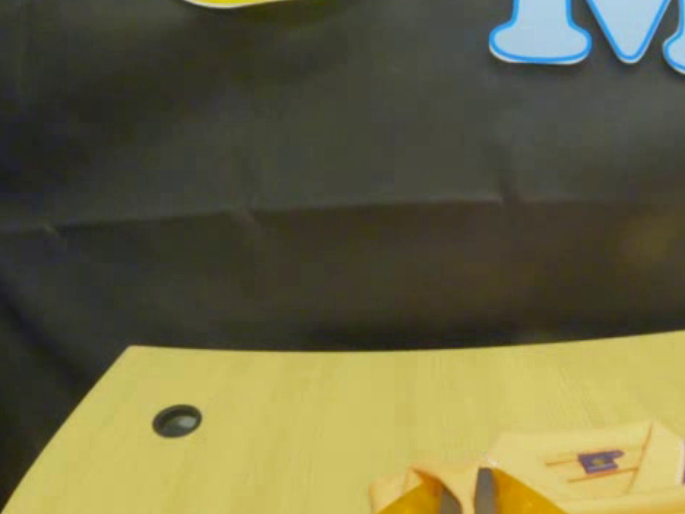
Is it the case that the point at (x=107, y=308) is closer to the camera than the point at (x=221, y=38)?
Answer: no
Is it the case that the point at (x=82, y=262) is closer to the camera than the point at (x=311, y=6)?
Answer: no
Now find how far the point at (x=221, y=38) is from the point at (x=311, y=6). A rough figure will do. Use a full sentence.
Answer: distance from the point at (x=311, y=6) to the point at (x=221, y=38) is roughly 0.11 metres
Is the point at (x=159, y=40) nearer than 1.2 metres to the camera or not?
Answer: yes
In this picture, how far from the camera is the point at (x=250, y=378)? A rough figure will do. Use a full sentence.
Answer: From the viewpoint of this photo, the point at (x=250, y=378) is 0.51 metres away.
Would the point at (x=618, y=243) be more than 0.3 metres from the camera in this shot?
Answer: yes
